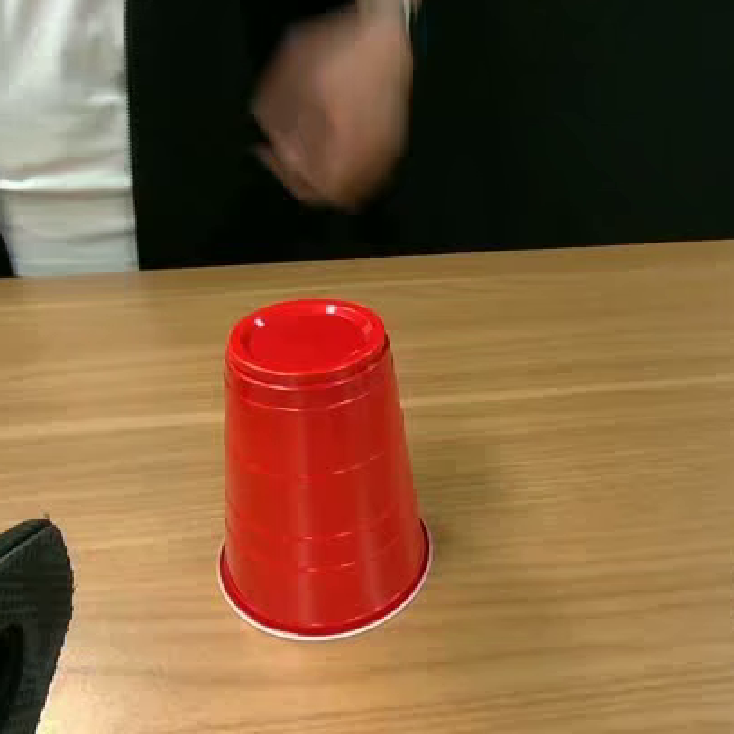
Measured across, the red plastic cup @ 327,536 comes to 7.3 centimeters.
